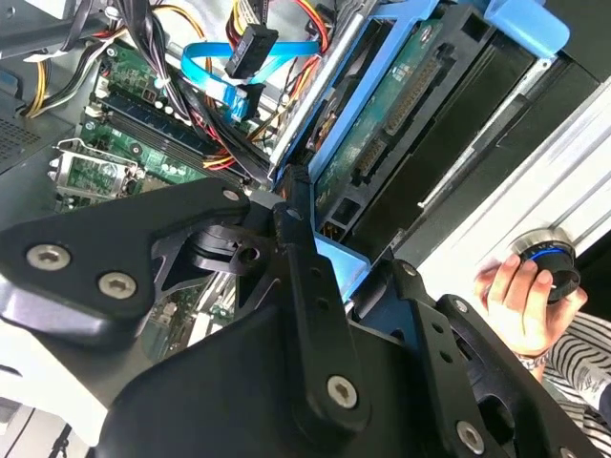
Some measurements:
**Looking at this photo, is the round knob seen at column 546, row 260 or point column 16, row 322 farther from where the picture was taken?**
round knob seen at column 546, row 260

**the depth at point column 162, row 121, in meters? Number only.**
0.321

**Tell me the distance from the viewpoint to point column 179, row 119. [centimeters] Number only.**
32.8

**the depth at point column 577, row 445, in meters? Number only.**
0.080

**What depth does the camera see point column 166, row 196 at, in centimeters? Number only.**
9.6

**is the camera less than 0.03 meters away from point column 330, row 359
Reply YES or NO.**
NO

